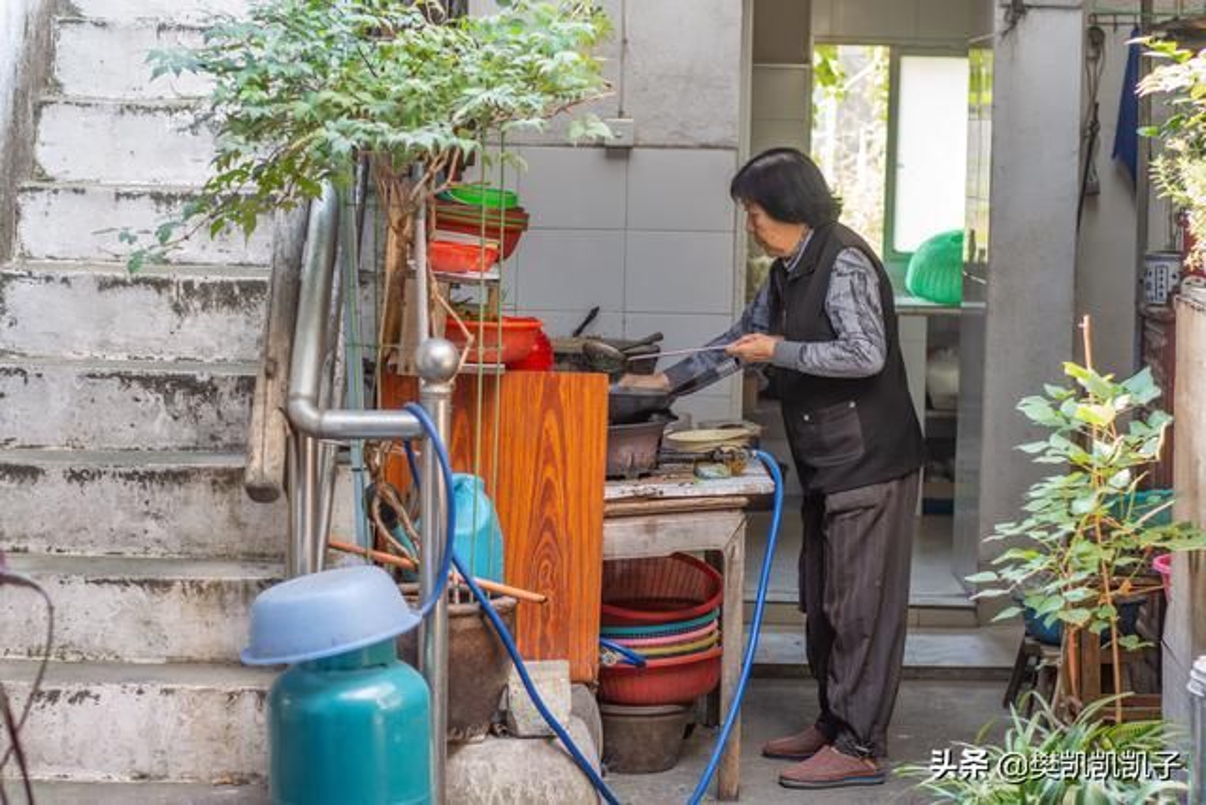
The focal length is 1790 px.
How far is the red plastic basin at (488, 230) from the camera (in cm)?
495.3
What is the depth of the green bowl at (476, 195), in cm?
494.9
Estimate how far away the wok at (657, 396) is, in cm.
582.8
